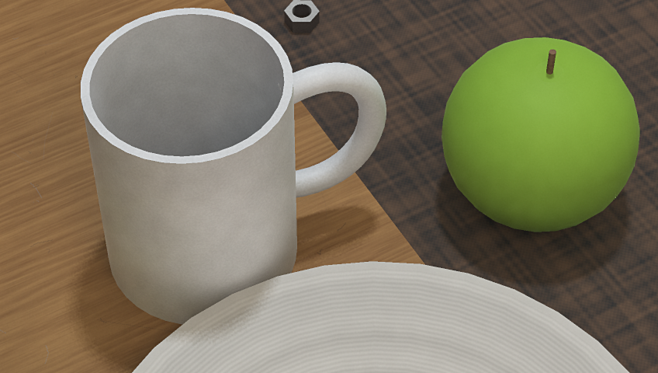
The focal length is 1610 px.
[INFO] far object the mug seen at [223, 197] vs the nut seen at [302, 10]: nut
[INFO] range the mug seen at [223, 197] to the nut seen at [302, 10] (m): 0.17
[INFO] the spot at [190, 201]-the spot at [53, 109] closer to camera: spot at [190, 201]
